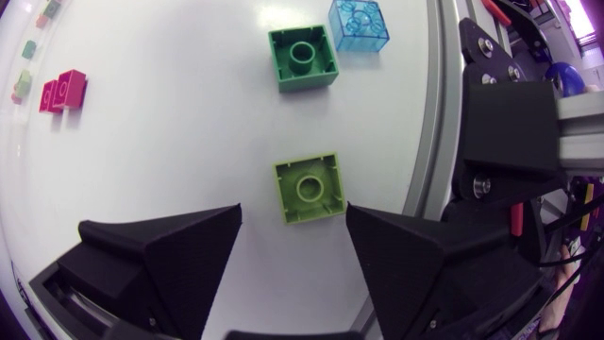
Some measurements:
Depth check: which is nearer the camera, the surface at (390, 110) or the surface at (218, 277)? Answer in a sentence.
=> The surface at (390, 110) and the surface at (218, 277) differ in depth, and the closer of them is the surface at (218, 277).
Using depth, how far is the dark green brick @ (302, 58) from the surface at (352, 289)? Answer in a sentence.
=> Taking depth into account, the dark green brick @ (302, 58) and the surface at (352, 289) are 15.5cm apart.
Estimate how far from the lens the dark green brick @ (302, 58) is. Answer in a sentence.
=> In this image, the depth of the dark green brick @ (302, 58) is roughly 11.3cm.
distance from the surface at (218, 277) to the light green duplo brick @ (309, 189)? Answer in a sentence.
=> The 3D distance between the surface at (218, 277) and the light green duplo brick @ (309, 189) comes to 6.2cm.
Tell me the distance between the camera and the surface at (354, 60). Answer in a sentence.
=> The distance between the camera and the surface at (354, 60) comes out to 12.7cm.
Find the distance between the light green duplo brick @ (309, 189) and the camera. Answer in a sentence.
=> As far as I can tell, the light green duplo brick @ (309, 189) is 10.8cm from the camera.
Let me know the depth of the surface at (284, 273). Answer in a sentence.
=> The surface at (284, 273) sits 12.3cm from the camera.
